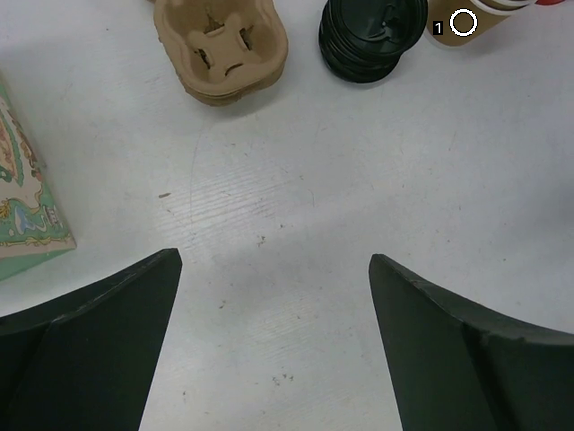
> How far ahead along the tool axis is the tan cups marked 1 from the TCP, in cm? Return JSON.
{"result_cm": 30.1}
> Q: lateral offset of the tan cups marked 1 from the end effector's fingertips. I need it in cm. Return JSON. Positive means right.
{"right_cm": 18.2}
